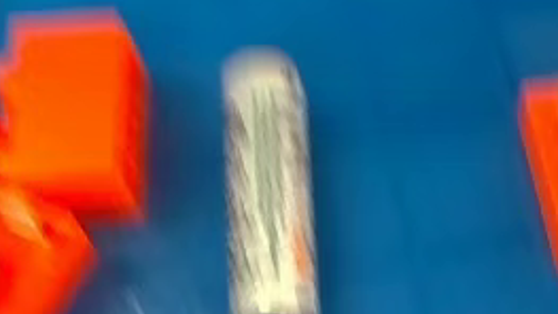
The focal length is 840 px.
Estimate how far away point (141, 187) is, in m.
0.160
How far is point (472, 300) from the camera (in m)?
0.153
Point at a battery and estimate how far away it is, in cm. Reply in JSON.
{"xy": [262, 85], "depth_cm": 15.9}
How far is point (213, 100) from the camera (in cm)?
16.9
